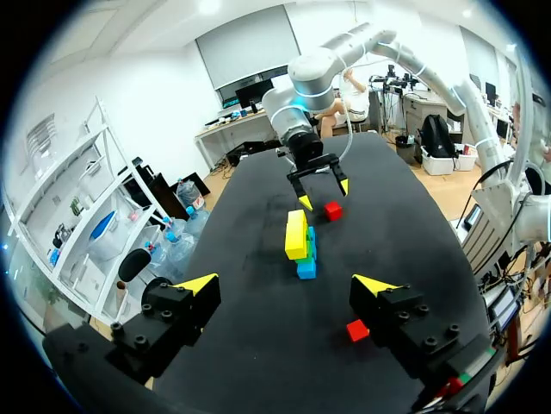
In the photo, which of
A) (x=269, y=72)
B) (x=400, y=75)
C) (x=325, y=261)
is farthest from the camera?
(x=269, y=72)

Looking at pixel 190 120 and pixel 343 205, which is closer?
pixel 343 205

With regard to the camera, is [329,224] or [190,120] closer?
[329,224]

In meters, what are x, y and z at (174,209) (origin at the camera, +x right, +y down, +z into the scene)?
(-1.204, -0.019, 1.737)

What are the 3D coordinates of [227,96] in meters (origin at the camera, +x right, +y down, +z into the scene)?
(-1.109, -2.262, 2.945)

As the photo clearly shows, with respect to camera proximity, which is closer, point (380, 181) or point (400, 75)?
point (380, 181)

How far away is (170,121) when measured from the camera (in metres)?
1.991

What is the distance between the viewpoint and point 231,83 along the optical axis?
8.833ft

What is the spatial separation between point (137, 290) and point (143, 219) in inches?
23.66

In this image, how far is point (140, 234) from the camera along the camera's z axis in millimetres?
1406

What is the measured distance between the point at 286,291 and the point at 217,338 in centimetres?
17.3

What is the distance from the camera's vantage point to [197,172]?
264.2 centimetres

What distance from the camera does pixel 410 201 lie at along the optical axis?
1.269 feet

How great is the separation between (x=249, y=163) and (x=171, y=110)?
2219mm

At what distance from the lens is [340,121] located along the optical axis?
1.854 metres

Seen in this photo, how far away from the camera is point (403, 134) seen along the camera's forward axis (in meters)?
1.971

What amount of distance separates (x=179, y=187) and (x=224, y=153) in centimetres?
168.4

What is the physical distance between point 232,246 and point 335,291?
11.19 inches

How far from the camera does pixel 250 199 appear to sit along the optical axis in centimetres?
59.3

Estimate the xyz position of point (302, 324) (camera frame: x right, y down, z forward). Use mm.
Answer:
(32, 194, 265)

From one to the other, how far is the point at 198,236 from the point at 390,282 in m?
1.282

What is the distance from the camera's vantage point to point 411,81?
1.320 meters

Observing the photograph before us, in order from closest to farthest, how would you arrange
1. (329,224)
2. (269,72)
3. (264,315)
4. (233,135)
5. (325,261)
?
(264,315)
(325,261)
(329,224)
(269,72)
(233,135)
